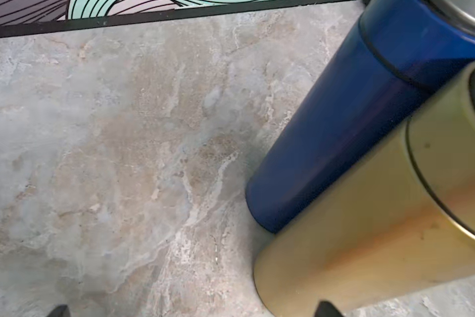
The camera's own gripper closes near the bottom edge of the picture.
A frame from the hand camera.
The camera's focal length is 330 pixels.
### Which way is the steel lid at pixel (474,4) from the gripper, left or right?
My answer: right.

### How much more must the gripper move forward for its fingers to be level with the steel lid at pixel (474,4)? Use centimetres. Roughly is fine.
I'd say 9 centimetres.

